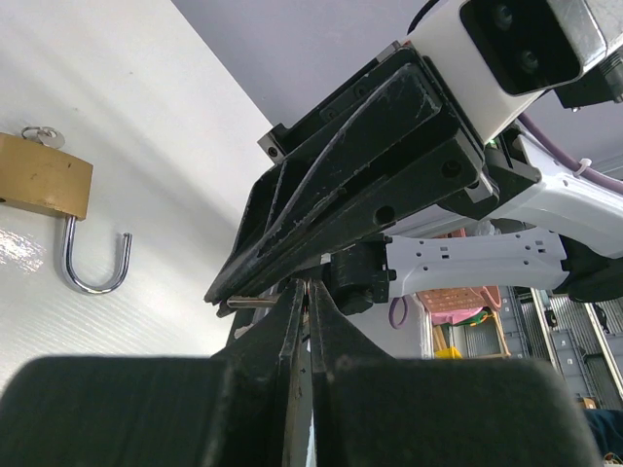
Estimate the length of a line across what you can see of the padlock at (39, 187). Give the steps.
True size: about 5.2 cm
Edge pixels: (34, 210), (50, 147)
Apparent size = sqrt((50 - 34)^2 + (210 - 147)^2) = 65 px
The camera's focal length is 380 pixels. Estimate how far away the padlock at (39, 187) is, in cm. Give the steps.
Depth = focal length * true size / apparent size = 380 * 5.2 / 65 = 30.4 cm
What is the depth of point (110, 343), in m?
0.308
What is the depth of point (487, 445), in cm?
3.0
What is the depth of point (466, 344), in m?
3.789
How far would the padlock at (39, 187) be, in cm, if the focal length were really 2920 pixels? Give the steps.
Depth = focal length * true size / apparent size = 2920 * 5.2 / 65 = 233.6 cm
